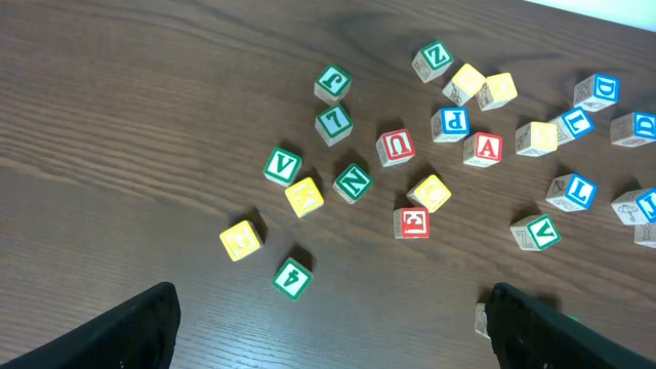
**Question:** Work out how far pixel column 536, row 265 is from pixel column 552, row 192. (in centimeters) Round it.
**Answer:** That's roughly 9 cm.

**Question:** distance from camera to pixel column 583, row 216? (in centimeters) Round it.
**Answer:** Close to 38 cm.

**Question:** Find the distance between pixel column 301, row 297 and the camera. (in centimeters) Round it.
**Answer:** Around 35 cm.

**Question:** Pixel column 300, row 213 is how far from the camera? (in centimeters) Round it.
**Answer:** I'd say 33 cm.

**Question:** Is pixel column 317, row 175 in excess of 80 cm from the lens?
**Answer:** No.

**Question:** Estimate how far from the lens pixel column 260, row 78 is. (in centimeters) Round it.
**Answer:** Looks like 38 cm.

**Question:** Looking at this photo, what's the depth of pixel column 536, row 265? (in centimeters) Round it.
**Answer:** 37 cm.

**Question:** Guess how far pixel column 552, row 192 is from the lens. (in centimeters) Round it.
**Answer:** It's 38 cm away.

